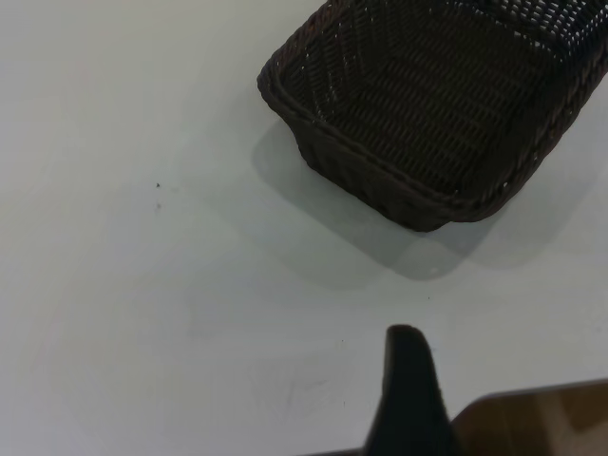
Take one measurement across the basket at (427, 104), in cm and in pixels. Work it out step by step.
Real size ≈ 20.9 cm
Edges: (280, 115), (576, 115)
Size in pixels = 576 - 280 = 296 px
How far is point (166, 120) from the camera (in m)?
0.530
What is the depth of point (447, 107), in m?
0.524
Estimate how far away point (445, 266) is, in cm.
46.4
